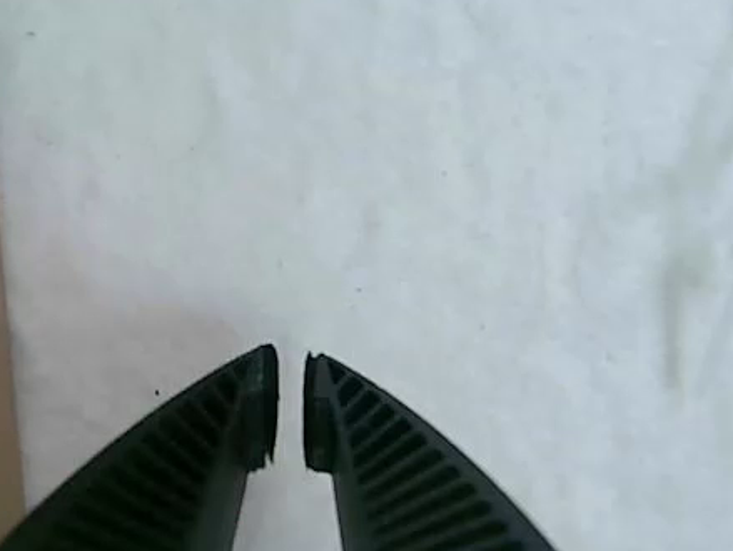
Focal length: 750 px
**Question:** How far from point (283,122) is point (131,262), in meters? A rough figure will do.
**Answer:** 0.04 m

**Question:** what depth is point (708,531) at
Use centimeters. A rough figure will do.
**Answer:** 16 cm

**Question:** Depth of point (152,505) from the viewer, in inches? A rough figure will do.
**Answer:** 4 in

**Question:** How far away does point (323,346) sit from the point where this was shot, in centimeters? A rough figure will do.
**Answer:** 16 cm

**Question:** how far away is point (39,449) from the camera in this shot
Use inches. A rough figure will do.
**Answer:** 6 in

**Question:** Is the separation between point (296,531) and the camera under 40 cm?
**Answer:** Yes

